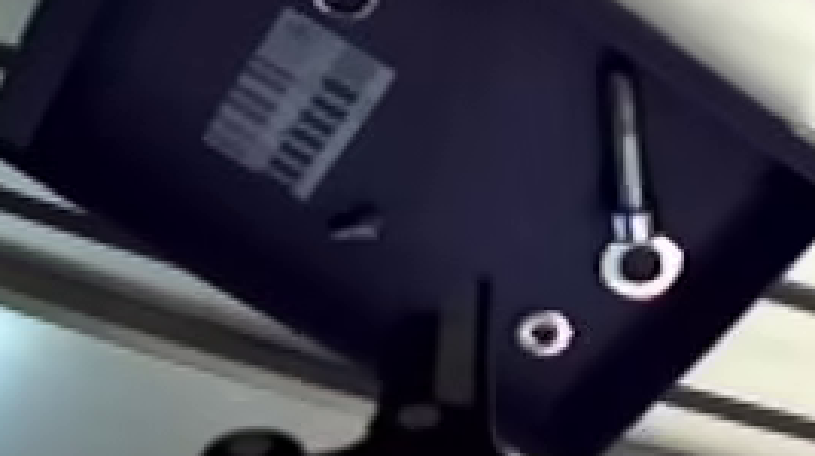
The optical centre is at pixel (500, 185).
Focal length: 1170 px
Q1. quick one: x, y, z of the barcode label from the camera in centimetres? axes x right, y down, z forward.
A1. (-5.9, -2.4, 32.3)

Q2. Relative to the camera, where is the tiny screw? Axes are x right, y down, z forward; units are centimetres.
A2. (-4.2, 1.0, 33.8)

